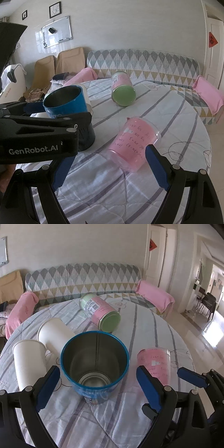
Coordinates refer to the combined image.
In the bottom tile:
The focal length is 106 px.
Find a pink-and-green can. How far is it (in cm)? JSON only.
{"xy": [100, 312], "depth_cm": 24.1}
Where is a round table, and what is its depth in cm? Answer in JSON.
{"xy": [134, 422], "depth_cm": 12.2}
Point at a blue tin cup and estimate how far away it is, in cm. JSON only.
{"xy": [94, 362], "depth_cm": 15.6}
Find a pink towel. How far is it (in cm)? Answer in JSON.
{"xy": [155, 296], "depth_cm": 111.8}
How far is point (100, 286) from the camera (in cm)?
121.3
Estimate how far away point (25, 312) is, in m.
0.72
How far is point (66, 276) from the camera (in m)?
1.03
